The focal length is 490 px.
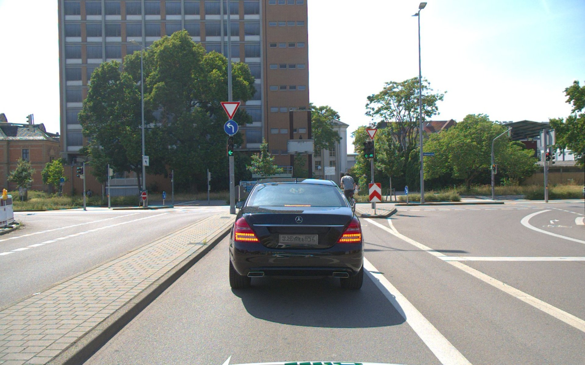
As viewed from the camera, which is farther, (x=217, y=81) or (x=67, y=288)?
(x=217, y=81)

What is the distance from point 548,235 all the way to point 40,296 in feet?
42.3

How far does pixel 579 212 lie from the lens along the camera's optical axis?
801 inches

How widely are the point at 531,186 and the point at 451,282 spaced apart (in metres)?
50.0

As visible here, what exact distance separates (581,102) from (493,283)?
185ft

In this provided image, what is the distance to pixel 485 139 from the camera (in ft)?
161

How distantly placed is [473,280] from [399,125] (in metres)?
72.3

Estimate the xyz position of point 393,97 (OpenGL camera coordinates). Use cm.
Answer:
(1411, 1145, -7226)

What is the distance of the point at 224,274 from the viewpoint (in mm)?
7936

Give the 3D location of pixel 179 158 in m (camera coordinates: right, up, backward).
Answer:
(-13.74, 2.36, -57.26)

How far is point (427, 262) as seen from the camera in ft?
30.7

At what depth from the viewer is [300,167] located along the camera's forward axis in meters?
70.7

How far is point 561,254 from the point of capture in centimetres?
1036

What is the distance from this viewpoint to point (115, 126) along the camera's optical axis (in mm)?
56208

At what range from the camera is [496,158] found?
49.2 meters

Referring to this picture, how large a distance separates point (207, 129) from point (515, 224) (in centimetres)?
4821

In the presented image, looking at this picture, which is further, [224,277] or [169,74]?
[169,74]

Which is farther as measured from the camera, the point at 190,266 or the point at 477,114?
the point at 477,114

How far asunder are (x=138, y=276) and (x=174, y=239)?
4.39m

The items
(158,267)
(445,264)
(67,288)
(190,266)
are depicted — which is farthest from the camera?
(445,264)

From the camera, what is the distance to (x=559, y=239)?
1294 cm

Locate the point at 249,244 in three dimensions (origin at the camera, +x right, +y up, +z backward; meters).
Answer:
(-0.58, -0.76, -6.01)

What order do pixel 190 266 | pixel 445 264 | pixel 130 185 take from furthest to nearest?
1. pixel 130 185
2. pixel 445 264
3. pixel 190 266
